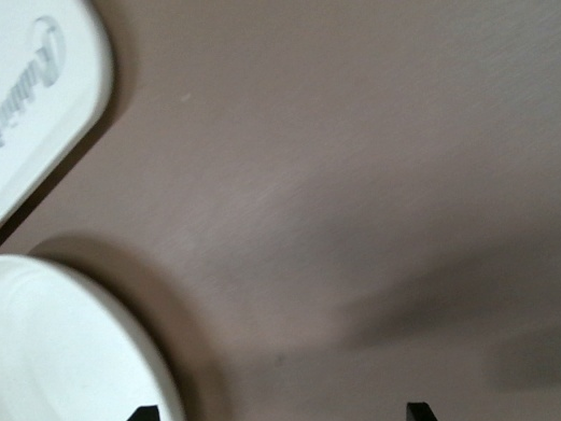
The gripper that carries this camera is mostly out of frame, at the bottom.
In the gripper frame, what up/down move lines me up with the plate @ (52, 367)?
Down by 0.031 m

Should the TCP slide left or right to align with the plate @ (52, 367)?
Left

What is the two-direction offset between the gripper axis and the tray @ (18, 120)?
Left by 0.151 m; up by 0.129 m

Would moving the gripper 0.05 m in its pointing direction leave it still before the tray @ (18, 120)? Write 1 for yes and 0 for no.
1

